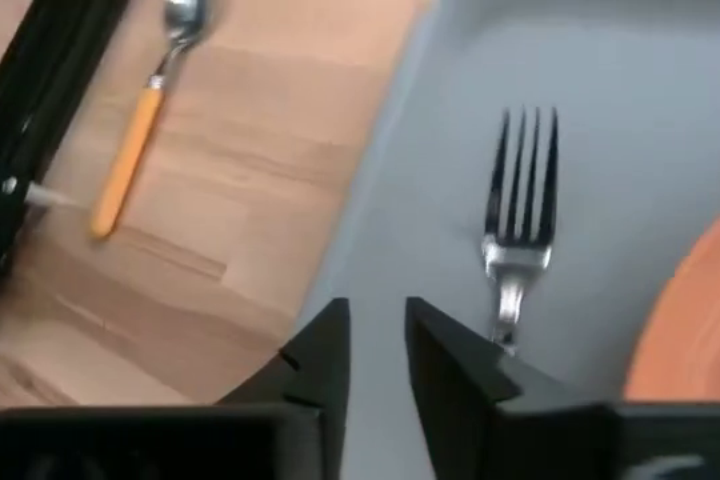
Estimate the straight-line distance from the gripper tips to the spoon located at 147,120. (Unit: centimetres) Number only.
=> 21.9
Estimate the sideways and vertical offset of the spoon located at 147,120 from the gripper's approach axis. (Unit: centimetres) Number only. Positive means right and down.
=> -12.9, -3.2
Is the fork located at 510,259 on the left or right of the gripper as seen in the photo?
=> right
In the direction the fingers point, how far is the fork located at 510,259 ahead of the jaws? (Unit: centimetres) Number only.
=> 6.4
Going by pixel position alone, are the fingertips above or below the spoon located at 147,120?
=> below
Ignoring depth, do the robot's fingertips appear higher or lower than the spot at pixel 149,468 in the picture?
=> higher
